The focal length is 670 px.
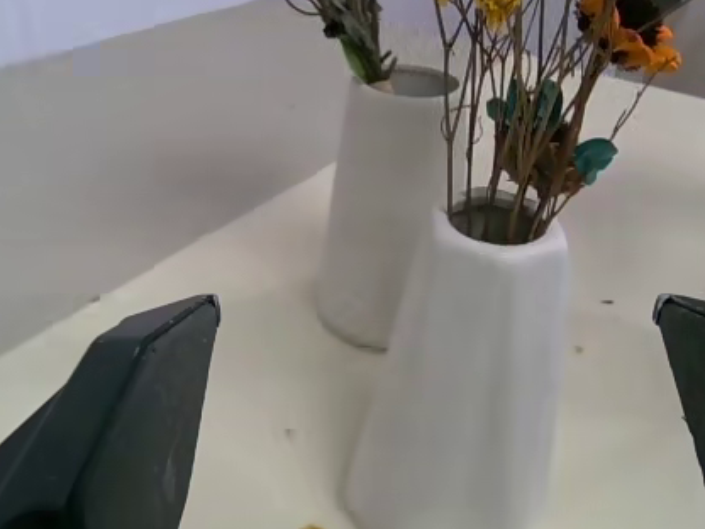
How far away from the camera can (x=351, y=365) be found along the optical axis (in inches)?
14.04

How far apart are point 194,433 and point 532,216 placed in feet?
0.493

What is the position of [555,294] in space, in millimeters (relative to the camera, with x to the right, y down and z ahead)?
(63, 9, 205)

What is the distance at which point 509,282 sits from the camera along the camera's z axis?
197 millimetres

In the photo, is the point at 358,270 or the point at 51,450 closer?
the point at 51,450

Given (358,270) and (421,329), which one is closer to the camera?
(421,329)

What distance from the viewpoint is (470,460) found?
0.227 m

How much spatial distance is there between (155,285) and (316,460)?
0.165 meters

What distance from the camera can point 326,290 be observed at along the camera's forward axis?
37.4 cm

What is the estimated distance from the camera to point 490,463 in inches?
9.02

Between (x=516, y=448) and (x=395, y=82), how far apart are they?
191 millimetres

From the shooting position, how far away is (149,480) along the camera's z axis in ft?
0.245

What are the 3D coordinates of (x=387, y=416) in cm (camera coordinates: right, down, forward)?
(1.3, 5.6, 24.5)

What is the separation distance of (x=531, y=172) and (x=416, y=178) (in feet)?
0.358

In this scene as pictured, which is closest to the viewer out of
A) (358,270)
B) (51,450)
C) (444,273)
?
(51,450)

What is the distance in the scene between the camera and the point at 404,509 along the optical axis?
247mm

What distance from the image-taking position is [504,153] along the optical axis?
214 millimetres

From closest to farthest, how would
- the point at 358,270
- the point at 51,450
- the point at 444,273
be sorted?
the point at 51,450
the point at 444,273
the point at 358,270

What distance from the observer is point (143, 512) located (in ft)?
0.240

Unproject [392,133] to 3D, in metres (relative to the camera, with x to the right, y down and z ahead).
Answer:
(0.019, -0.061, 0.308)

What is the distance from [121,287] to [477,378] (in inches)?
10.44

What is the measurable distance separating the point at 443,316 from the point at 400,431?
5.1cm

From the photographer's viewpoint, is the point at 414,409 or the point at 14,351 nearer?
the point at 414,409
